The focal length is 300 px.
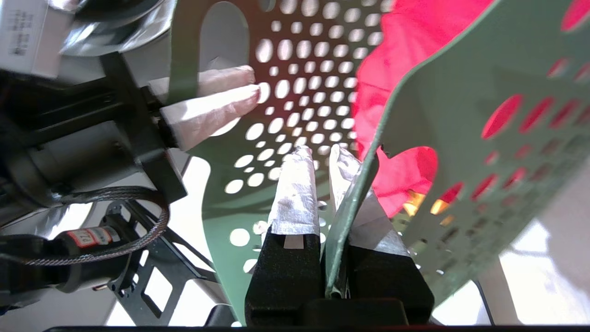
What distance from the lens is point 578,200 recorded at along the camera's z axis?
1.990 feet

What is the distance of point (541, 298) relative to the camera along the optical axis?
619mm

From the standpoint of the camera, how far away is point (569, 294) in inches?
23.55

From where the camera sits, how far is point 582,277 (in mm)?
590

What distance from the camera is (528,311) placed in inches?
24.77

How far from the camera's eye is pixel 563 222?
2.014 ft

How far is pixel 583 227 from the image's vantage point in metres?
0.597

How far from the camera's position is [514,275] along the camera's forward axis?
64.5 cm

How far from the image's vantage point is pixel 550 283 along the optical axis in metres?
0.615
